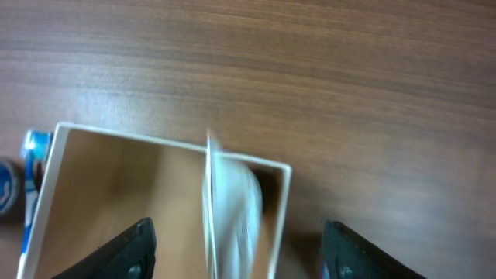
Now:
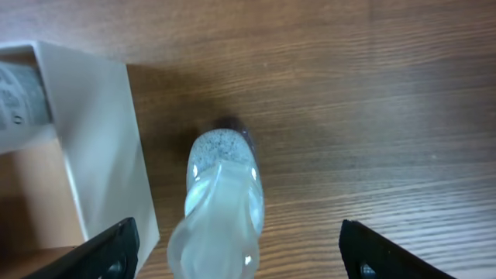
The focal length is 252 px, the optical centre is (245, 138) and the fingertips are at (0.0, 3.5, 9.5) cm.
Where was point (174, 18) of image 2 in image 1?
[326, 143]
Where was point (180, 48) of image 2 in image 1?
[324, 166]
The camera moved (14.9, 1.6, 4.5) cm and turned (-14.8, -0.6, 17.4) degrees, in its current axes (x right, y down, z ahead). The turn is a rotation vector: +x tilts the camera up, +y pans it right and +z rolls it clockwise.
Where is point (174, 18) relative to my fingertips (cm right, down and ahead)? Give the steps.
Same point in image 1: (326, 143)
Lens distortion: small
With the camera's turn undone = (326, 143) rotated by (14.8, 0.6, -17.4) degrees = (320, 51)
Parallax in x = 320 - 174 = 146 px
Pixels from centre = 320 - 245 = 75 px
Depth = (focal length · move right - pixels from centre · move ahead) / parallax = (252 · 14.9 - 75 · 4.5) / 146 = (3754.8 - 337.5) / 146 = 3417.3 / 146 = 23.4 cm
Right of the camera = (x - centre x) · depth / focal length = (174 - 245) · 23.4 / 252 = -6.6 cm
Down from the camera = (y - centre y) · depth / focal length = (18 - 138) · 23.4 / 252 = -11.1 cm
Offset = (right, down, depth) - fingertips = (-6.6, -11.1, 23.4) - (0.0, 3.5, 9.5) = (-6.6, -14.6, 13.9) cm
Between the fingers? no
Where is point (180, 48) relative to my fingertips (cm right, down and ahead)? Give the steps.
Same point in image 1: (324, 166)
Lens distortion: small
With the camera's turn undone = (324, 166) rotated by (14.8, 0.6, -17.4) degrees = (323, 75)
Parallax in x = 323 - 180 = 143 px
Pixels from centre = 323 - 245 = 78 px
Depth = (focal length · move right - pixels from centre · move ahead) / parallax = (252 · 14.9 - 78 · 4.5) / 143 = (3754.8 - 351) / 143 = 3403.8 / 143 = 23.8 cm
Right of the camera = (x - centre x) · depth / focal length = (180 - 245) · 23.8 / 252 = -6.1 cm
Down from the camera = (y - centre y) · depth / focal length = (48 - 138) · 23.8 / 252 = -8.5 cm
Offset = (right, down, depth) - fingertips = (-6.1, -8.5, 23.8) - (0.0, 3.5, 9.5) = (-6.1, -12.0, 14.3) cm
Between the fingers? no
